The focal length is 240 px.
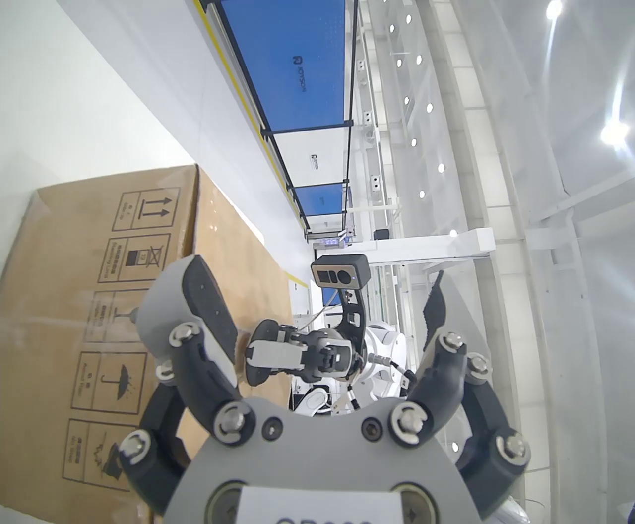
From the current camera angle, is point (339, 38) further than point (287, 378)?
Yes

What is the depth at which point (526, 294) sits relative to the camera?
14.613 feet

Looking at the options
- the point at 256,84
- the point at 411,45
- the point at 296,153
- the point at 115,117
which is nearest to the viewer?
the point at 115,117

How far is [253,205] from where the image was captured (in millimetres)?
2481

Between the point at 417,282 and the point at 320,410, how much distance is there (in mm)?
6011

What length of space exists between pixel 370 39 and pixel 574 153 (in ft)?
19.26

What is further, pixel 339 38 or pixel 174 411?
pixel 339 38

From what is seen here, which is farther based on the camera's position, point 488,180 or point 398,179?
point 398,179

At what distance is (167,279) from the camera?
8.6 cm

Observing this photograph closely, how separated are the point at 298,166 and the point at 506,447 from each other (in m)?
3.85

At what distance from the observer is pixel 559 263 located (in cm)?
378.7

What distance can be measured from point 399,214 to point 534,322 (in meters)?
4.04

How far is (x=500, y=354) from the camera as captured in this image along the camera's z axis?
4.73 metres

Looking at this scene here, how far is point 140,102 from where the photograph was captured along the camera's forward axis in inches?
12.37

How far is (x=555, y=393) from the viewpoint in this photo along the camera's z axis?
3.98 meters

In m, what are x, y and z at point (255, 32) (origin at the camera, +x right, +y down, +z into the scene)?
(-0.546, -1.872, 1.817)

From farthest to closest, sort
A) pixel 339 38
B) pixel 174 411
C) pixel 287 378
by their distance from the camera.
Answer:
pixel 339 38 > pixel 287 378 > pixel 174 411

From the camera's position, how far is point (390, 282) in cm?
726.9

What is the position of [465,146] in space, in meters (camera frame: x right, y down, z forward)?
(3.288, -2.679, 5.305)

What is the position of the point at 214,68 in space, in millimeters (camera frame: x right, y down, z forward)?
(-839, -1507, 1751)

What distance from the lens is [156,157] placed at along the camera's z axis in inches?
13.55

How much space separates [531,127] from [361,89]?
399.0 cm

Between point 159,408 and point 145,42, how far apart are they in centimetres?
171.0
